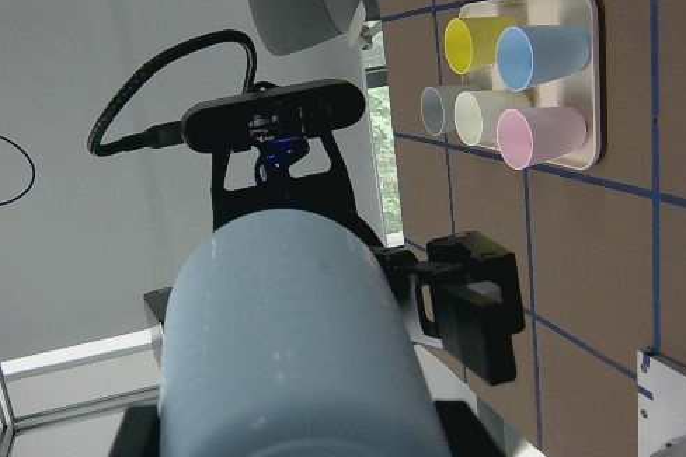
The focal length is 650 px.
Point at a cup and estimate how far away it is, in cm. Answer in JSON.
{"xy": [536, 55], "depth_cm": 74.0}
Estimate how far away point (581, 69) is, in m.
0.78
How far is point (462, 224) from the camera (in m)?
1.16
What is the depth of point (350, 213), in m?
0.33
